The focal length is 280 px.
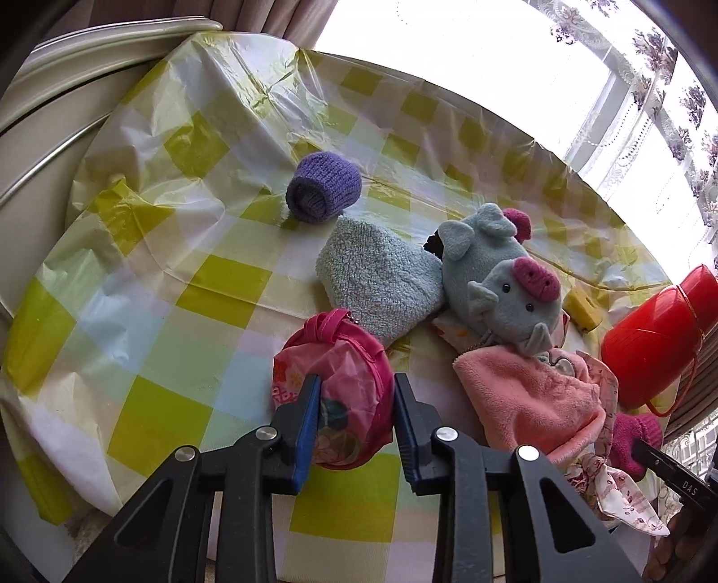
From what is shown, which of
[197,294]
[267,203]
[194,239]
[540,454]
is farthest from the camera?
[267,203]

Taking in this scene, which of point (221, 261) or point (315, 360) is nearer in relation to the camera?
point (315, 360)

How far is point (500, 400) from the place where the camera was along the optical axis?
12.9 cm

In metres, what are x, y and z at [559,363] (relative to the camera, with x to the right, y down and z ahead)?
(0.143, 0.038, 0.151)

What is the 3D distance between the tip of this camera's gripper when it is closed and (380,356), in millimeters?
26

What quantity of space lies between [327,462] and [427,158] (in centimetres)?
44.6

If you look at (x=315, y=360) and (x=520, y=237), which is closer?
(x=315, y=360)

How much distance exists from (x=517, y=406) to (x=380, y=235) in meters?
0.143

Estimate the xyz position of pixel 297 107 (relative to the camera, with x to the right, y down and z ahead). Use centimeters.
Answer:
(-7.6, -27.3, 29.7)

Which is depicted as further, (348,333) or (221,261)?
(221,261)

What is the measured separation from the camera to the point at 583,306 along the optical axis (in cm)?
28.0

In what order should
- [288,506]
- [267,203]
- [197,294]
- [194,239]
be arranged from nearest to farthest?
[288,506], [197,294], [194,239], [267,203]

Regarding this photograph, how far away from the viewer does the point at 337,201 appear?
23.4 centimetres

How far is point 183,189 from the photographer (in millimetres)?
188

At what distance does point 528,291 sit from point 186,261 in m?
0.248

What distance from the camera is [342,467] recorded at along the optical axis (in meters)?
0.105

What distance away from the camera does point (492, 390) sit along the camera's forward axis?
0.442 ft

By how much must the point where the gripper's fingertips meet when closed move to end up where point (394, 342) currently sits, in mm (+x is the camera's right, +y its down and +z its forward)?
(29, -11, 66)

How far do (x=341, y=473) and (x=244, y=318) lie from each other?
115mm

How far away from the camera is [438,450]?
0.073m

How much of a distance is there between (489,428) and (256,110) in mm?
345

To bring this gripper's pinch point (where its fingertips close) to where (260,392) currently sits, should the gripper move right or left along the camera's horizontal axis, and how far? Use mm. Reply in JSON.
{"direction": "left", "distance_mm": 54}

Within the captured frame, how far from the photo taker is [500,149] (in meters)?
0.405

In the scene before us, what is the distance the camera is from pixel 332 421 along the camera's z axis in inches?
3.92

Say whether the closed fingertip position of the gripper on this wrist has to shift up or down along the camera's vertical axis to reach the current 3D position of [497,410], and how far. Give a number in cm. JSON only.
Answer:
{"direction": "down", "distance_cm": 1.9}

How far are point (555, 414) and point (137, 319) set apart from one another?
0.886ft

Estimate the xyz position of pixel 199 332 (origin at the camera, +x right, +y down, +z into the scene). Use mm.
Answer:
(-100, 15, 158)
